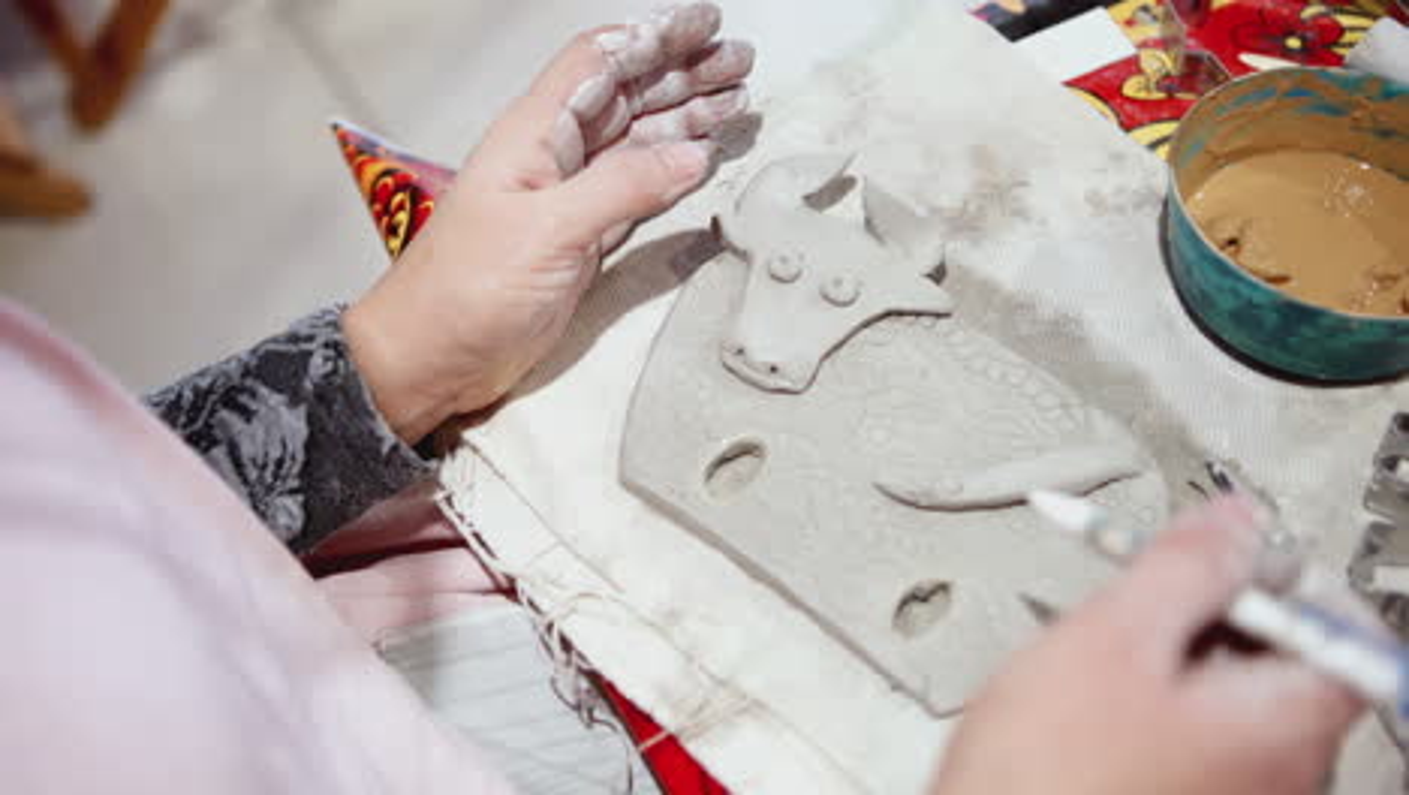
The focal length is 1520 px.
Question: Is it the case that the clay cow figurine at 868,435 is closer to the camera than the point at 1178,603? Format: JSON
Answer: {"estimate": false}

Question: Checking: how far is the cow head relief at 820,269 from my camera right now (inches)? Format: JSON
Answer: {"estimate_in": 21.4}

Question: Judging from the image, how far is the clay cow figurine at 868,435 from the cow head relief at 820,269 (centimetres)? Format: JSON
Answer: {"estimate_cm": 6.4}

